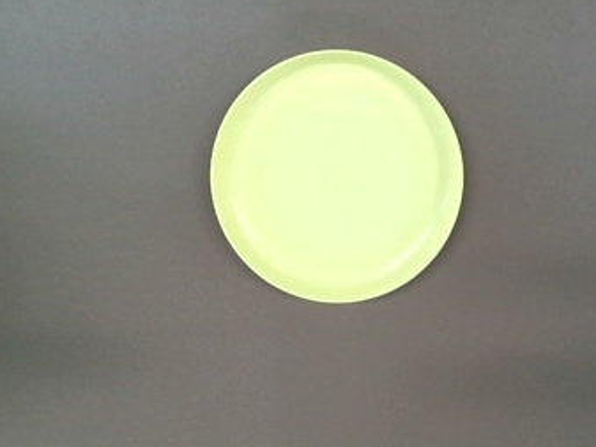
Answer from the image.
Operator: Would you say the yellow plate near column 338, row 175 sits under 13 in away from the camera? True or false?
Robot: False.
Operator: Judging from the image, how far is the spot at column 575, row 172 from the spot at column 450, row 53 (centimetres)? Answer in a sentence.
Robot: The real-world distance between the spot at column 575, row 172 and the spot at column 450, row 53 is approximately 12.8 cm.
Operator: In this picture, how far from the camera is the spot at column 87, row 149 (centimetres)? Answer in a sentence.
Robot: From the viewpoint of this photo, the spot at column 87, row 149 is 54.1 cm away.
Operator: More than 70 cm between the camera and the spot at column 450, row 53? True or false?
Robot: False.
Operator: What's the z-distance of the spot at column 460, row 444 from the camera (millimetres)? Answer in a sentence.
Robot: The distance between the lens and the spot at column 460, row 444 is 545 mm.
